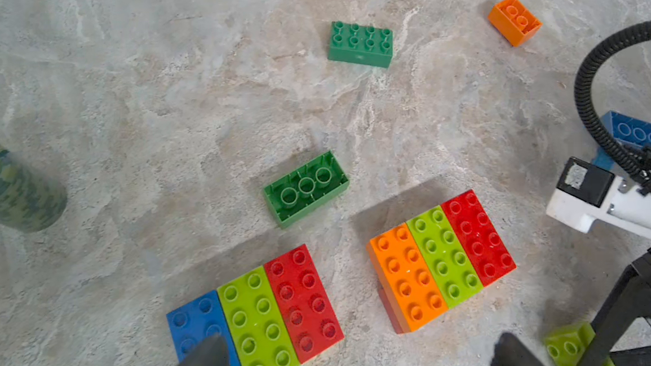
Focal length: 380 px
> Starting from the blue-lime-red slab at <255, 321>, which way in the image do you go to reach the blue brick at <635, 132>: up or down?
Up
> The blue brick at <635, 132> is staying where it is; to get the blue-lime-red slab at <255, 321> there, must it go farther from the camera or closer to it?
Farther
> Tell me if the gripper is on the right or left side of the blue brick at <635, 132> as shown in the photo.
Left
